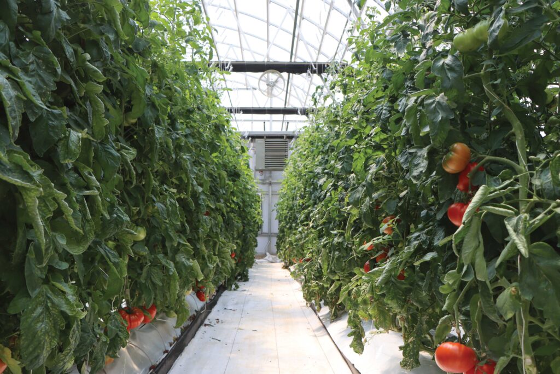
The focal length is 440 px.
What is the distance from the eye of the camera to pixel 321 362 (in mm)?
2828

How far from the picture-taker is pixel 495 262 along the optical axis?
928mm

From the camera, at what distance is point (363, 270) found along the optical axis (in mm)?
2045

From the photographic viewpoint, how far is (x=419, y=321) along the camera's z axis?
1.50 m

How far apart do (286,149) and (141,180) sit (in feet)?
34.4

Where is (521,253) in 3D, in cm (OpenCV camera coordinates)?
(42, 12, 77)

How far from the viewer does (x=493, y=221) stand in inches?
36.4

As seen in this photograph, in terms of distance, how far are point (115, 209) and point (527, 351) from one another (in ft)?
3.09

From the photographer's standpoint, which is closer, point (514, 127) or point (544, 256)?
point (544, 256)

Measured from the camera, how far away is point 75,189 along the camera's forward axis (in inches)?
34.9

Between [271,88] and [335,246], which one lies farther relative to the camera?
[271,88]

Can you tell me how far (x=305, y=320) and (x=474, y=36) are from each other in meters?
3.58

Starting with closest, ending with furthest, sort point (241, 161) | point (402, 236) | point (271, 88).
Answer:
1. point (402, 236)
2. point (241, 161)
3. point (271, 88)

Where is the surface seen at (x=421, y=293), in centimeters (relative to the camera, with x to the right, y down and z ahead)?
(45, 34, 140)

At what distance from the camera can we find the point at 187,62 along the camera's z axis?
231cm

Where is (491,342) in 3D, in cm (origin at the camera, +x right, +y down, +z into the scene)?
(45, 33, 93)

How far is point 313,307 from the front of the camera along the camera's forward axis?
4.57 meters

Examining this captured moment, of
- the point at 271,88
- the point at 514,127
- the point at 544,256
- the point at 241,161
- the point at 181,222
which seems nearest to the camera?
the point at 544,256

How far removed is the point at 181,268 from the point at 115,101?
0.77m

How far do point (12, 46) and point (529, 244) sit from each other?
1.00 m

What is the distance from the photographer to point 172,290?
5.09 ft

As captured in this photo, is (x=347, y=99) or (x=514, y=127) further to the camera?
(x=347, y=99)

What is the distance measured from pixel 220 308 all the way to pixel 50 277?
162 inches
